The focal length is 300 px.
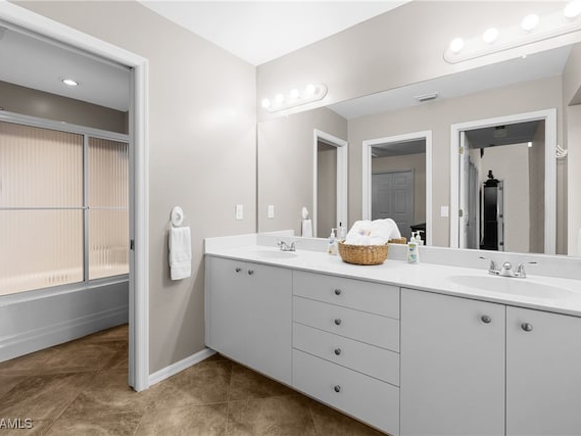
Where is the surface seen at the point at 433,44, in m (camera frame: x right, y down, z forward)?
(0.83, -1.01, 1.75)

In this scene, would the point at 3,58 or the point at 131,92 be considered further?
the point at 3,58

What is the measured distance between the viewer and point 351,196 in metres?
2.11

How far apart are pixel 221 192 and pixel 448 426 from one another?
6.40 ft

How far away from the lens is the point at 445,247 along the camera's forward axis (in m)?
1.74

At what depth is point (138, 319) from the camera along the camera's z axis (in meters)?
1.88

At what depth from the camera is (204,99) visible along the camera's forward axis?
7.33 feet

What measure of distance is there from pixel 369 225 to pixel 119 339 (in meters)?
2.39

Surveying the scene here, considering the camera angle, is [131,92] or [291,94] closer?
[131,92]

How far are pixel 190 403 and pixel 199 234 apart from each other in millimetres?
1079

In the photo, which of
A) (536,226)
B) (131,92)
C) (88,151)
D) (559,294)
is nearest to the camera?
(559,294)

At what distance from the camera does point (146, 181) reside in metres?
1.88

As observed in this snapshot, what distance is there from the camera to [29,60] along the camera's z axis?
2.40 m

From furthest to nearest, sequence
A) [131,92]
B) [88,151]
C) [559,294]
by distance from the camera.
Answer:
[88,151], [131,92], [559,294]

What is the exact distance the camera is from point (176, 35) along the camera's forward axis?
6.69 feet

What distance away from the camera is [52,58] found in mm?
2364

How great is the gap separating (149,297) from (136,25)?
170 centimetres

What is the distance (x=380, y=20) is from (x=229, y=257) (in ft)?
6.07

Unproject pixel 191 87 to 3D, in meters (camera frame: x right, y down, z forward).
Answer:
(-0.71, -0.93, 2.14)

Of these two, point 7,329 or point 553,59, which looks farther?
point 7,329

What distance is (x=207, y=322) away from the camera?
2.28 metres

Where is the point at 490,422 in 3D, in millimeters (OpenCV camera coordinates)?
(741, 757, 1117)

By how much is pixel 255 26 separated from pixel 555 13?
1.66 metres
